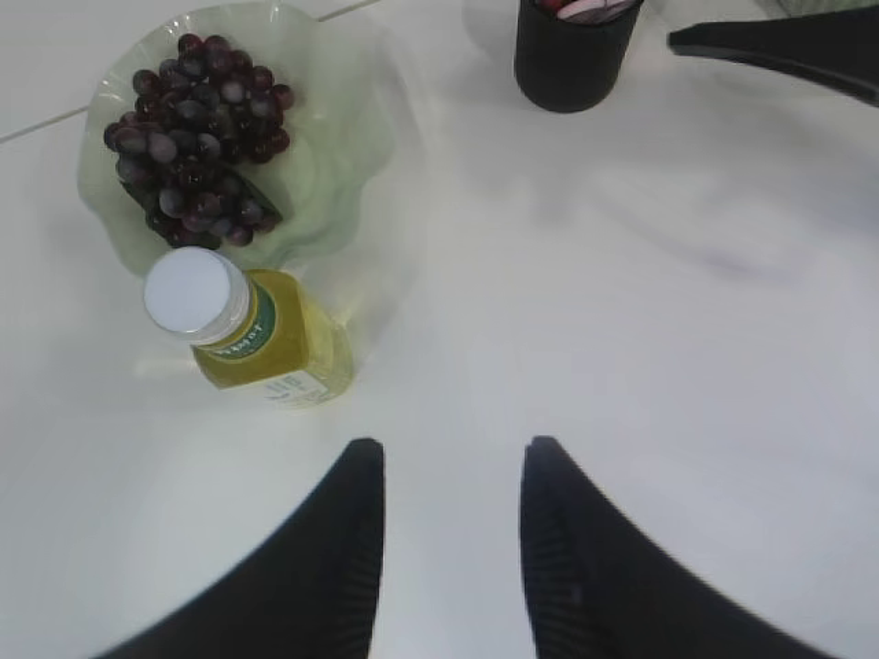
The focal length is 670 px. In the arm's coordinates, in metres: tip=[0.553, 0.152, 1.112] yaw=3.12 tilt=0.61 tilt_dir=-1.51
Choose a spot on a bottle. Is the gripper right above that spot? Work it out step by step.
Bottle: pixel (261, 338)
Going straight down, the gripper lands at: (474, 478)
Error right in the picture ~ -0.101 m
Error up in the picture ~ 0.066 m
Picture right, in the arm's axes = (cos(yaw), sin(yaw)) = (cos(3.12), sin(3.12)) = (-1.000, 0.022)
Picture up, in the arm's axes = (-sin(yaw), cos(yaw)) = (-0.022, -1.000)
Move = error right * picture right + error up * picture up = -0.101 * (-1.000, 0.022) + 0.066 * (-0.022, -1.000) = (0.100, -0.068) m
Goal = tip + move = (0.553, 0.152) + (0.100, -0.068) = (0.653, 0.084) m
Distance to move = sqrt(0.100**2 + (-0.068)**2) = 0.121 m
Lined up (within 0.02 m)? 0.121 >= 0.02, so no
